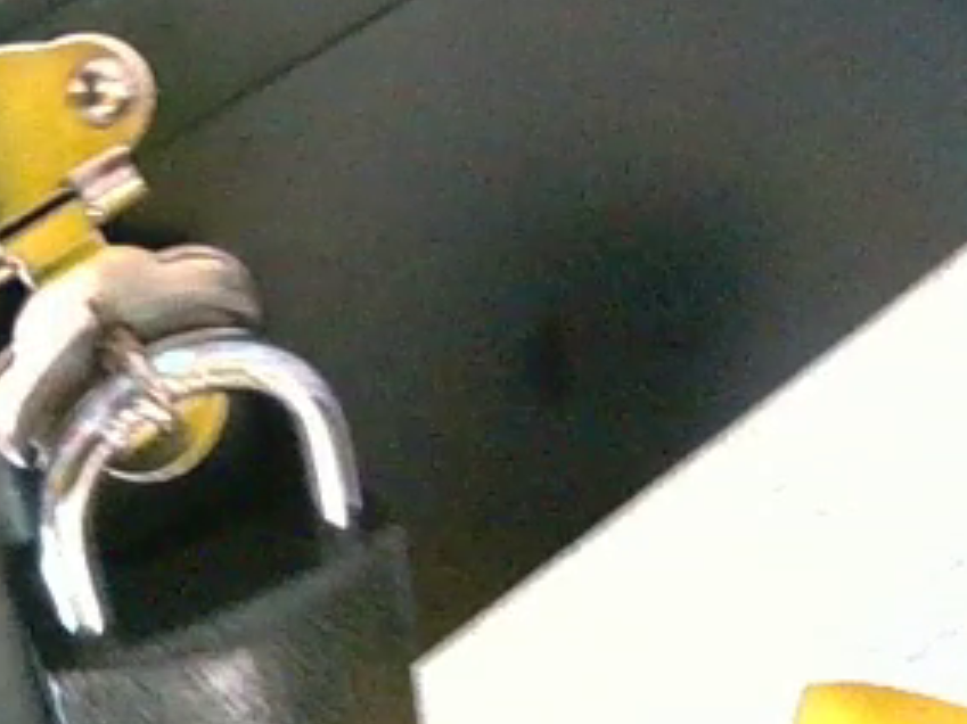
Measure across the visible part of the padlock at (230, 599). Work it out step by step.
Real size ≈ 3.2 cm
Endpoints: (34, 650), (405, 554)
Size in the image = √((405 - 34)² + (650 - 554)²) = 383 px
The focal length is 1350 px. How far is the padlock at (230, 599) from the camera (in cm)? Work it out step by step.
Distance from the camera = focal length · real size / size in the image = 1350 · 3.2 / 383 = 11.3 cm
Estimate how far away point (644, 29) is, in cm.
12.0
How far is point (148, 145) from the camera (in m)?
0.099
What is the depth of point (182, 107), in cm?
9.9
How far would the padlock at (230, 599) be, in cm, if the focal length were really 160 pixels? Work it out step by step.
Distance from the camera = focal length · real size / size in the image = 160 · 3.2 / 383 = 1.3 cm
